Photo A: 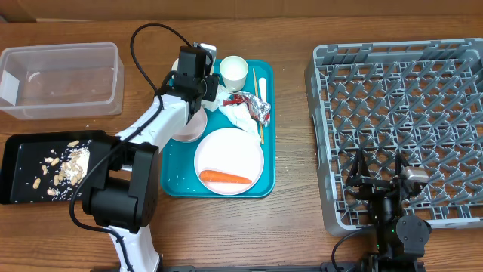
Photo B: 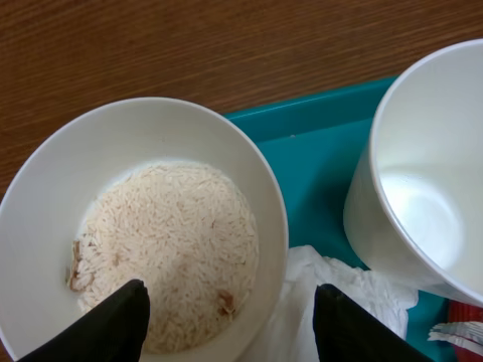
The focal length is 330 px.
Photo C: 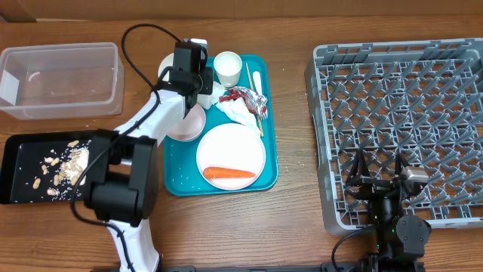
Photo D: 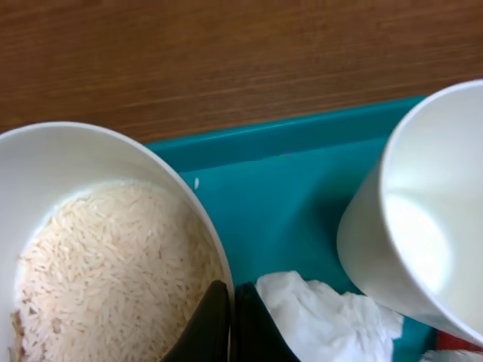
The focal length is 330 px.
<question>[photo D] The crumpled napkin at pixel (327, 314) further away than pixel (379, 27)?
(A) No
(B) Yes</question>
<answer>A</answer>
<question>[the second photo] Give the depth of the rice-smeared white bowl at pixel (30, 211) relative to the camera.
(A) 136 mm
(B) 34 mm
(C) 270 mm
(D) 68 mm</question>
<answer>A</answer>
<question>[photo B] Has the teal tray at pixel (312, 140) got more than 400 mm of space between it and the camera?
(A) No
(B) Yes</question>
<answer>A</answer>
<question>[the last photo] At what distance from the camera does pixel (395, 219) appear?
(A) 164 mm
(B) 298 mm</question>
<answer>A</answer>
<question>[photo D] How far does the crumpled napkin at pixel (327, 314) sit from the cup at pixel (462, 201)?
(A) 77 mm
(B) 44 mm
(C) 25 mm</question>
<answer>A</answer>
